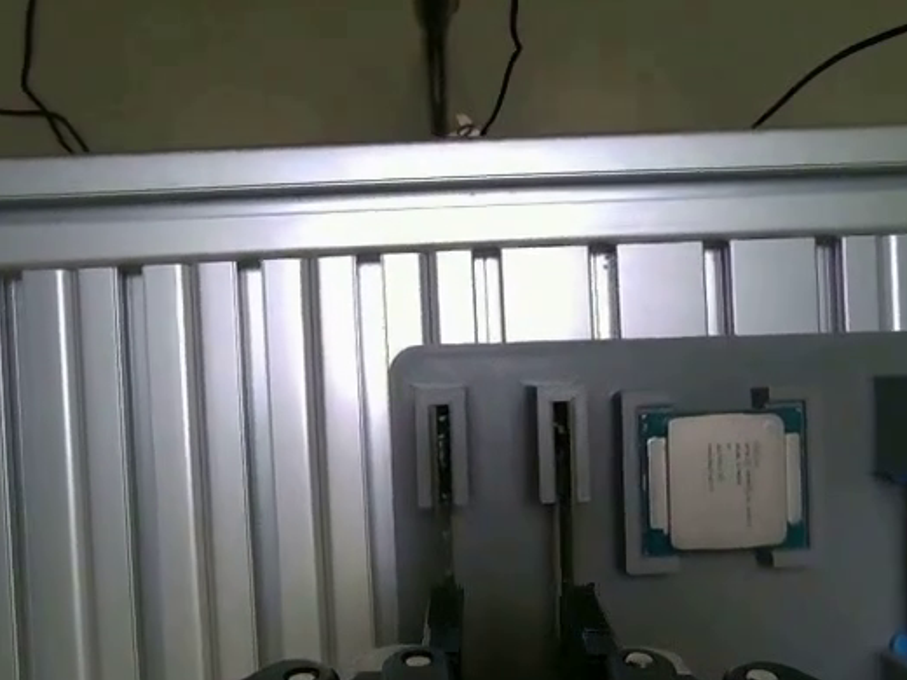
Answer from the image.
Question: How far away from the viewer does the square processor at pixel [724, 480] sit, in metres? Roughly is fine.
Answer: 0.21 metres

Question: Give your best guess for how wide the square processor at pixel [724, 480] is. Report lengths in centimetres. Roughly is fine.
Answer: 5 centimetres

